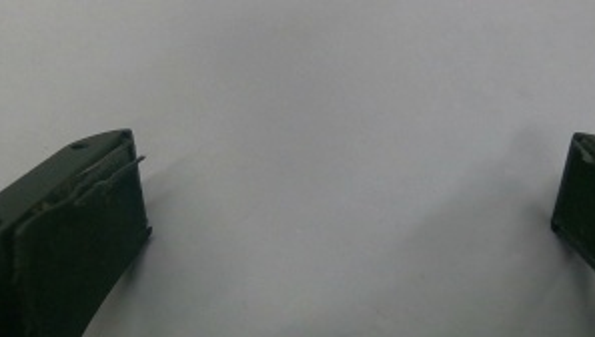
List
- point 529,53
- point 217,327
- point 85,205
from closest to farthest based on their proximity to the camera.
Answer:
point 85,205 < point 217,327 < point 529,53

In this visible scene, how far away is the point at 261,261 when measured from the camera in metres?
0.099

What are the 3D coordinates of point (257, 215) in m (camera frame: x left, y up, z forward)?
(0.009, -0.011, 0.102)

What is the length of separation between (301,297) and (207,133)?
0.046 m

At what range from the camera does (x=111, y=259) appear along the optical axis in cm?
7.7

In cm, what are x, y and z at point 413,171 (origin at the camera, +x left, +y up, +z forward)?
(-2.8, -0.1, 10.4)

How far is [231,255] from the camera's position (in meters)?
0.099

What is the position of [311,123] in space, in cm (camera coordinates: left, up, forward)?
(-0.4, 1.1, 11.0)

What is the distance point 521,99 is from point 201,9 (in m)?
0.091

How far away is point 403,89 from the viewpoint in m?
0.113

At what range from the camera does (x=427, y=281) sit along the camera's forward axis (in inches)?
3.77

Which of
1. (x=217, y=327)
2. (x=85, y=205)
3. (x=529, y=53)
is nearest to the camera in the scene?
(x=85, y=205)

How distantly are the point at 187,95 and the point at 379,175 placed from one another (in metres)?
0.053

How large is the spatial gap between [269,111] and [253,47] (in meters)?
0.020

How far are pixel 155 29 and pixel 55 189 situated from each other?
7.0 centimetres

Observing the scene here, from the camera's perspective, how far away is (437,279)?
96 mm

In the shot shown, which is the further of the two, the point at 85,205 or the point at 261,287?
the point at 261,287

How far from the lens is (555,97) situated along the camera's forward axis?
0.109 meters

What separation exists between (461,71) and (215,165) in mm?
69

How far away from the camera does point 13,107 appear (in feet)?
0.375

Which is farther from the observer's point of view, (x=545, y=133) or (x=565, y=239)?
(x=545, y=133)

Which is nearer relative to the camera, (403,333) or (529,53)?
(403,333)

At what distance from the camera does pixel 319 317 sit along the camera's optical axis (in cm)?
9.2
